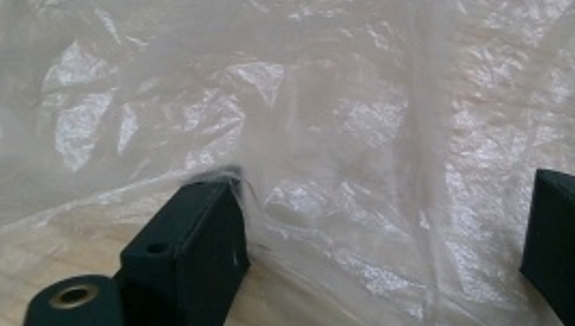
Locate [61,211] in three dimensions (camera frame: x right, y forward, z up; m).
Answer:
(-0.054, 0.119, -0.012)

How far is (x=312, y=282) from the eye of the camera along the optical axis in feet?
0.34

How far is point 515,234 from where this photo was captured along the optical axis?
3.79 inches

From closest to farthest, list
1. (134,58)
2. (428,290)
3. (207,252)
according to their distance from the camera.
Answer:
1. (207,252)
2. (428,290)
3. (134,58)

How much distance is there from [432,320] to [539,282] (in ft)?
0.08

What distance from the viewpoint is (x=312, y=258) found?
107 millimetres

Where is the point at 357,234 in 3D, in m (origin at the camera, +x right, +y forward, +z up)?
(0.017, 0.108, -0.017)

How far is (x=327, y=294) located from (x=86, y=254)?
56 millimetres

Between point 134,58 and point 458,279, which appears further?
point 134,58

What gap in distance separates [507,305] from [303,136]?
6.4 centimetres

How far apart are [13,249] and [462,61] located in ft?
0.41

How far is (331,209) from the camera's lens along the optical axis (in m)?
0.11

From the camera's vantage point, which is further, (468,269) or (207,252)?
(468,269)

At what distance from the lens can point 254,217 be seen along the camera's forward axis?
10.5cm

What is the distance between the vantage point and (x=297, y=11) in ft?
0.49

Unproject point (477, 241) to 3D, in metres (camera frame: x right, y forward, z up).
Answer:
(0.043, 0.100, -0.018)

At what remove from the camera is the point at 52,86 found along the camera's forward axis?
14.1 centimetres

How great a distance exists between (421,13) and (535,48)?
3.6cm

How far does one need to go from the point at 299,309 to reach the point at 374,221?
1.06 inches

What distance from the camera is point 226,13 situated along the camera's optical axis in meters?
0.15

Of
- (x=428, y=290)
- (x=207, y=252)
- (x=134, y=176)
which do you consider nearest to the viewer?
(x=207, y=252)

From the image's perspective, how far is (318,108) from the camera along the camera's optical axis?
0.421ft

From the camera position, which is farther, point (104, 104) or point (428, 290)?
point (104, 104)
